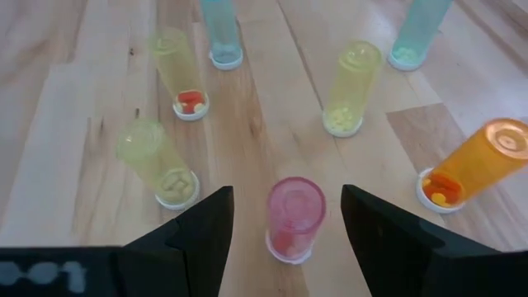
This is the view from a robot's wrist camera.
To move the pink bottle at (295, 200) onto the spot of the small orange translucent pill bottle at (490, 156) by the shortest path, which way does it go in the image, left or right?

Right.

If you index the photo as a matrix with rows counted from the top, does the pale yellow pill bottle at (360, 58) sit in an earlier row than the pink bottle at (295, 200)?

Yes.

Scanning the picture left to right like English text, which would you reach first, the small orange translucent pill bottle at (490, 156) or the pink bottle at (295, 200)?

The pink bottle.

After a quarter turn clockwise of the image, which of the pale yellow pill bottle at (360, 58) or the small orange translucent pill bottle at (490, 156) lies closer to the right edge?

The pale yellow pill bottle.

